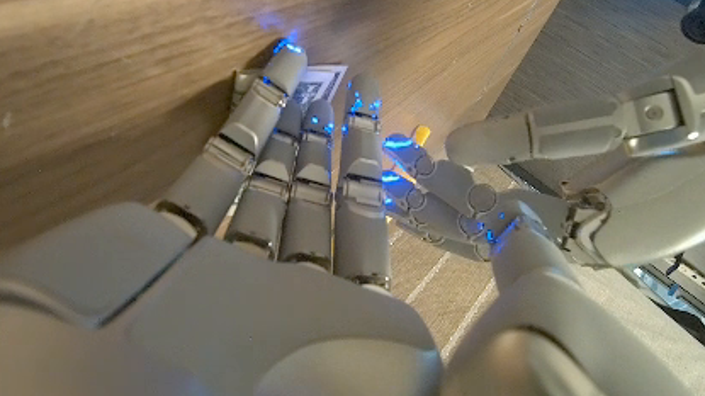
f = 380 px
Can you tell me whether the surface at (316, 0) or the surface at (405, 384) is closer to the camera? The surface at (405, 384)
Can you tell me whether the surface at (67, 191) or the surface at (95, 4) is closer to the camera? The surface at (95, 4)
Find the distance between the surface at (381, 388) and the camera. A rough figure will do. Roughly 6 cm
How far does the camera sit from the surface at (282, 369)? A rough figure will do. Roughly 6 cm
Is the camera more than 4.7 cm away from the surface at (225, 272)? Yes
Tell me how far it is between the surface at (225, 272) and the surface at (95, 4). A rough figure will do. Roughly 7 cm
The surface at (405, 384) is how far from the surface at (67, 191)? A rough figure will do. Roughly 12 cm
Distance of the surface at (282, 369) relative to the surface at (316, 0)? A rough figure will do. Roughly 14 cm
